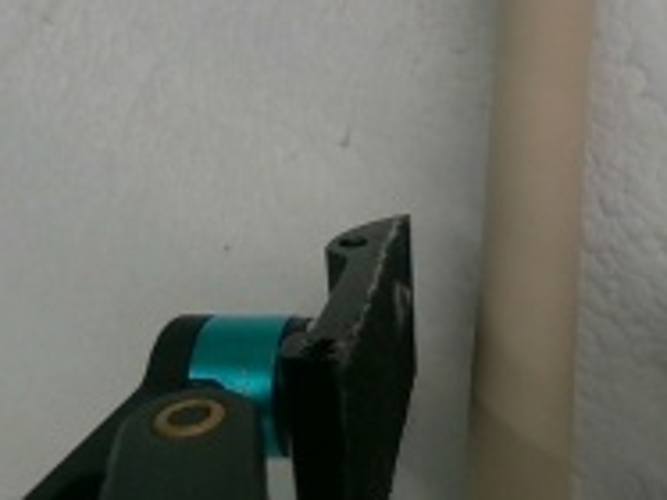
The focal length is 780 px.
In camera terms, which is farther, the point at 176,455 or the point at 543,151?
the point at 543,151

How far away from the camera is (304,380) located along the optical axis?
6.9 centimetres

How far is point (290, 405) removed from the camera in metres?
0.070

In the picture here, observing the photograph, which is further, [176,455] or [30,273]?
[30,273]

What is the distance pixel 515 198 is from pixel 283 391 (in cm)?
5.0

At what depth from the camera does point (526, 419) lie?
101mm

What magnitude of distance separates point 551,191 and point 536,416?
3.2 cm

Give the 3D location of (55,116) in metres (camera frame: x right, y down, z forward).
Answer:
(-0.045, -0.022, 0.142)

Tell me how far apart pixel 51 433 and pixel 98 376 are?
0.011m

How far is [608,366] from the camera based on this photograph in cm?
10.3

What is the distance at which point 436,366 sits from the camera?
0.367 feet

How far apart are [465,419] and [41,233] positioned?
0.247ft

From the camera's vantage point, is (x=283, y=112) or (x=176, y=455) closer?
(x=176, y=455)

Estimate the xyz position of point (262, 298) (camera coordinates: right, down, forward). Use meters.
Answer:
(-0.010, 0.007, 0.122)

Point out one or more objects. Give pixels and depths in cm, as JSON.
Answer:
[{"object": "handle", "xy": [533, 180], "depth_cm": 10.9}]

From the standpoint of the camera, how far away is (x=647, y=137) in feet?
0.359

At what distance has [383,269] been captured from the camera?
3.28 inches

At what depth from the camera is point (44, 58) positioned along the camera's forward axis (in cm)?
14.5
